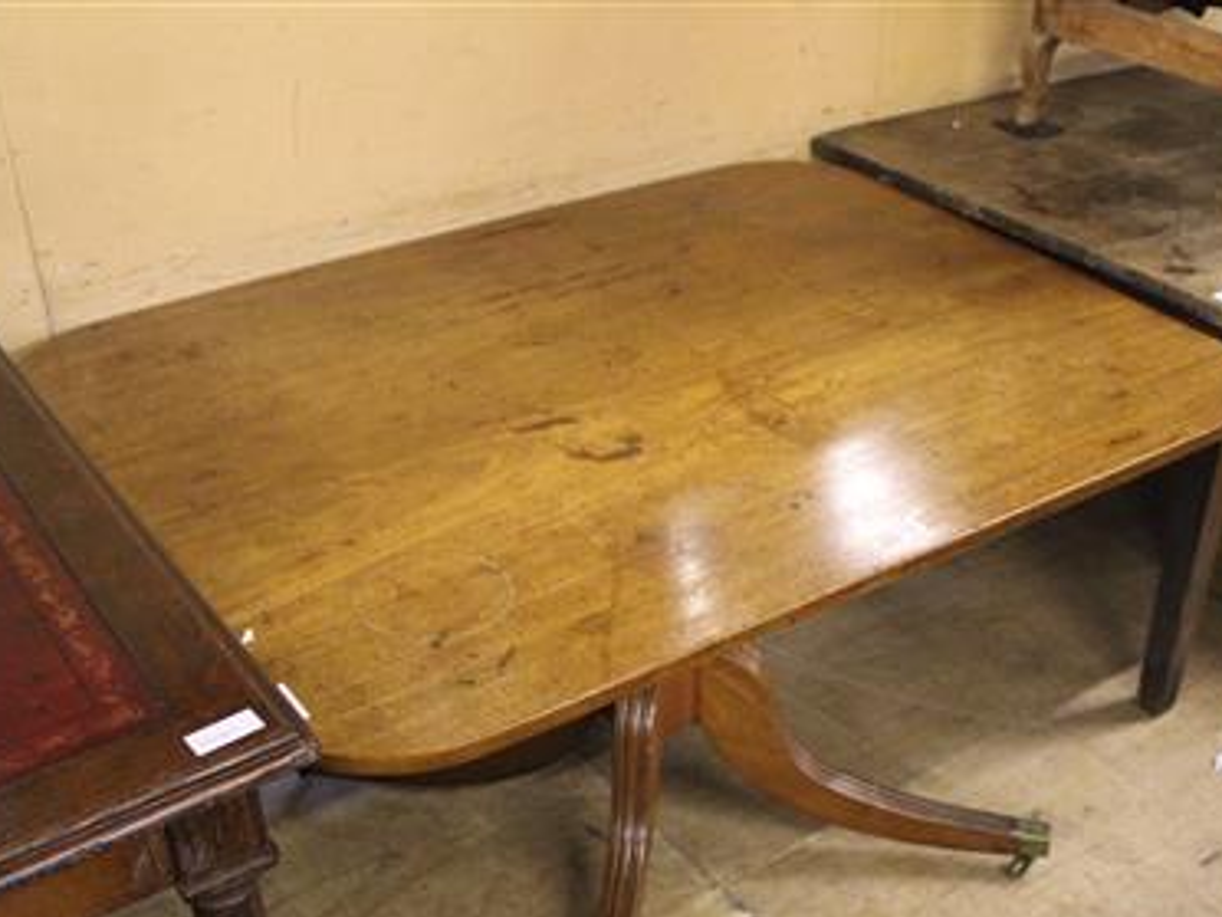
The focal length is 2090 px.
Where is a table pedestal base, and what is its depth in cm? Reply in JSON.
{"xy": [763, 770], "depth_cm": 273.5}
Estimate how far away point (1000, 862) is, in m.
2.989
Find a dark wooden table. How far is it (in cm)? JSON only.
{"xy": [638, 471], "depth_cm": 249.8}
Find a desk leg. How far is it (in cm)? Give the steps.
Position in the image: (1187, 563)
Endpoints: (1151, 714), (1213, 445)
Apparent size = √((1213 − 1151)² + (714 − 445)²) = 276 px
Actual size ≈ 41.1 cm
Depth = focal length × actual size / apparent size = 2090 × 41.1 / 276 = 311.2 cm
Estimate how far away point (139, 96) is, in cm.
266.0
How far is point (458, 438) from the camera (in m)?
2.535
